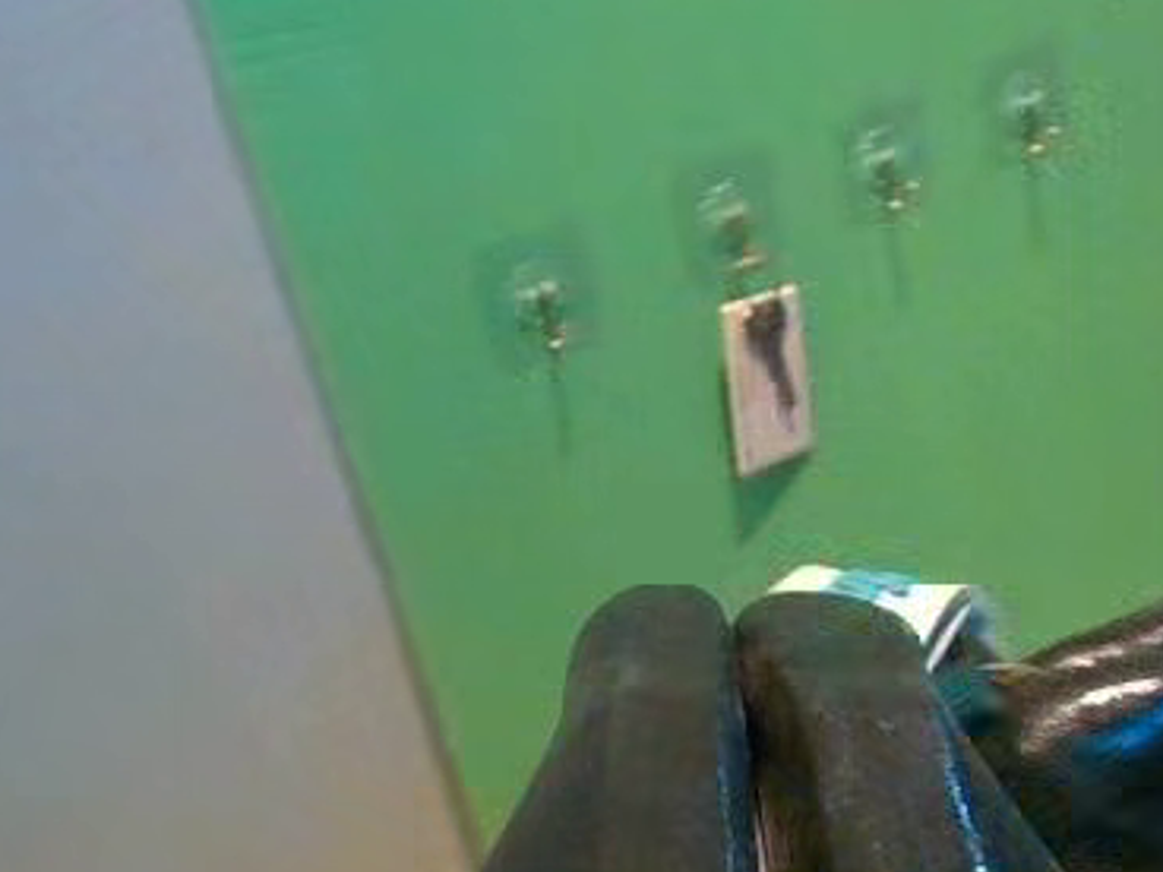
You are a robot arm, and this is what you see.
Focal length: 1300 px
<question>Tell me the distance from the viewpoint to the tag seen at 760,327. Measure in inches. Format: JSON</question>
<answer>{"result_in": 22.8}</answer>
